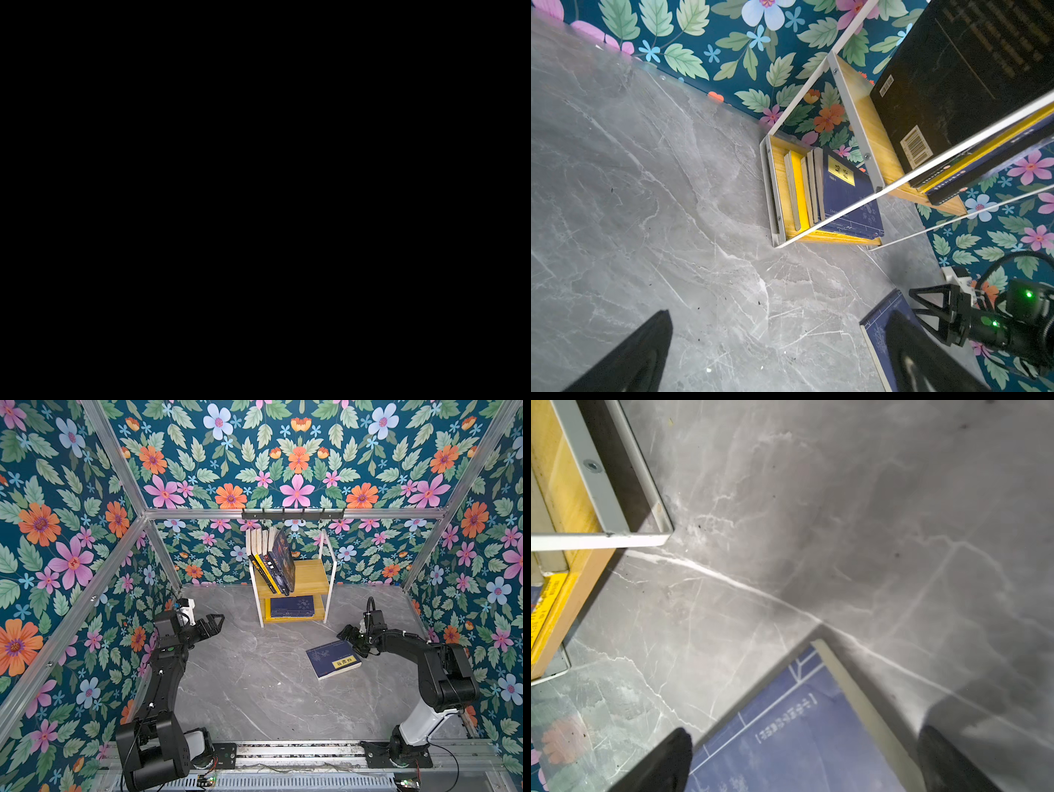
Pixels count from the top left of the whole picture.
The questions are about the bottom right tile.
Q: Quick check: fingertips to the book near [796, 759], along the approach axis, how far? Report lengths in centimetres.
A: 1.6 centimetres
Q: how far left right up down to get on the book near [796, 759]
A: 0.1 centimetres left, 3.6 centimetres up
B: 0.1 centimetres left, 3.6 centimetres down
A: B
